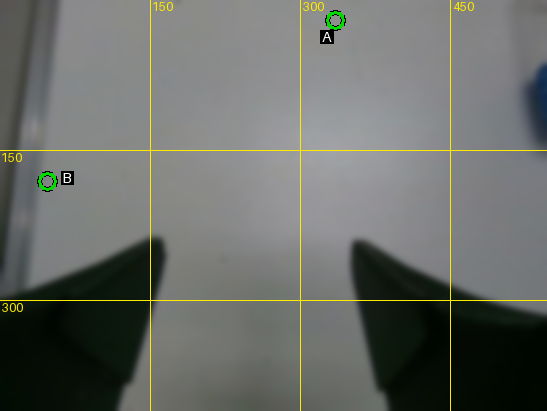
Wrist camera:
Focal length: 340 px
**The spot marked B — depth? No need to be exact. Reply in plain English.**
Somewhere near 0.40 m.

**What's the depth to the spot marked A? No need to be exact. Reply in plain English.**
Around 0.38 m.

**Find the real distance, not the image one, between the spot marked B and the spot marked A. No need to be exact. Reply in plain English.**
Estimated: 0.39 m.

